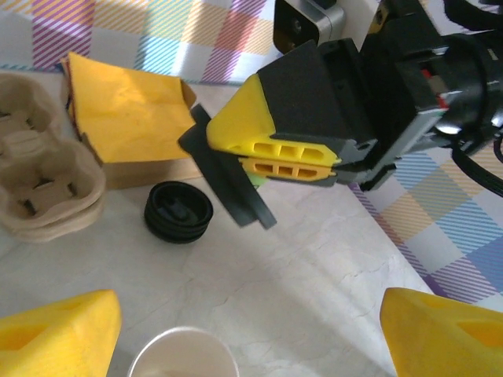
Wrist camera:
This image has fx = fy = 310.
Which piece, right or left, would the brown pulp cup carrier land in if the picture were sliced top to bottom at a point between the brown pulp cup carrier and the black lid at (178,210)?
left
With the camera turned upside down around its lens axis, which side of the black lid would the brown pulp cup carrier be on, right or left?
right
